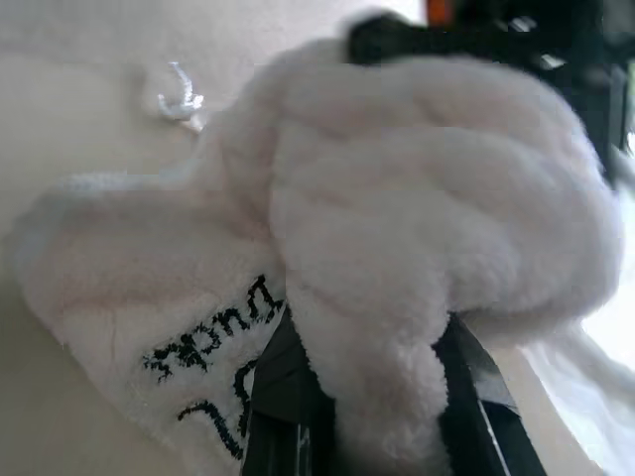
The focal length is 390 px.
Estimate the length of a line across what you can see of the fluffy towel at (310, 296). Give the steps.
Real size ≈ 11.2 cm
Endpoints: (119, 408), (585, 136)
Size in the image = √((585 − 119)² + (408 − 136)²) = 540 px
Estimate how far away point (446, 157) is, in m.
0.060
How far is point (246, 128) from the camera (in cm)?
9.7
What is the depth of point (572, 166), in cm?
6.2
